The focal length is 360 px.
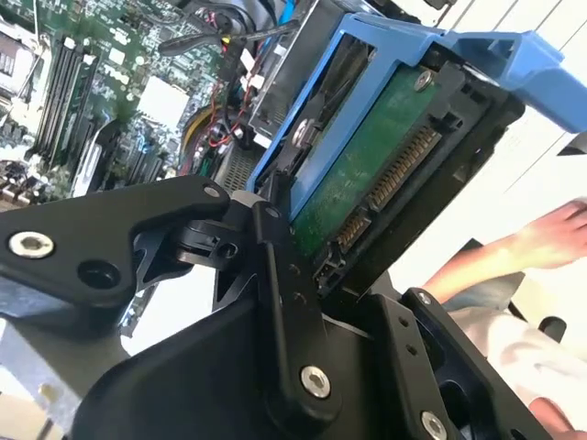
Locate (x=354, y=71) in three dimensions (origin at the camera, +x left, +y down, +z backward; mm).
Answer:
(-25, -59, -146)

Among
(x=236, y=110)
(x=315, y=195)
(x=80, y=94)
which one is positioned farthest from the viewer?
(x=80, y=94)

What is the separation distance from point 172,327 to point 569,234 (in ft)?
2.08

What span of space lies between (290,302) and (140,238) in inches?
1.66

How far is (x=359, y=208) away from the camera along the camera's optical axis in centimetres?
10.4

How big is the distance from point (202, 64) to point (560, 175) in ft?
1.63

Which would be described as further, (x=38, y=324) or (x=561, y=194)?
(x=561, y=194)

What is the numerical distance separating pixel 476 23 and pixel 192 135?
314mm

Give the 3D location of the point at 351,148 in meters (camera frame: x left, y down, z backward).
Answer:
(-0.020, -0.023, -0.120)

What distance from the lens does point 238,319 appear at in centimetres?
7.8

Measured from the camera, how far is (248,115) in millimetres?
359

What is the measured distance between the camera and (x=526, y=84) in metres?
0.07

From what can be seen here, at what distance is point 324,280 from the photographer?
0.11 meters

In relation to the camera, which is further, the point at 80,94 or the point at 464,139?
the point at 80,94

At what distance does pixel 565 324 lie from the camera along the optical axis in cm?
90.8

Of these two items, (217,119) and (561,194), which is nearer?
(217,119)

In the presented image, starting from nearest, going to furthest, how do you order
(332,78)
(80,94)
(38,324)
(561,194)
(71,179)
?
1. (38,324)
2. (332,78)
3. (80,94)
4. (71,179)
5. (561,194)

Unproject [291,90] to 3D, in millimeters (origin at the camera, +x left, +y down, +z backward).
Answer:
(1, -96, -271)

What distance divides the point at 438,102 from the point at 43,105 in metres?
0.45

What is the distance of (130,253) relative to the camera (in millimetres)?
73

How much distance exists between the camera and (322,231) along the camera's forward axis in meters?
0.11

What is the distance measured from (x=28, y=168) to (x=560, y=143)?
0.65 metres

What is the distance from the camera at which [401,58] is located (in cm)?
10.6
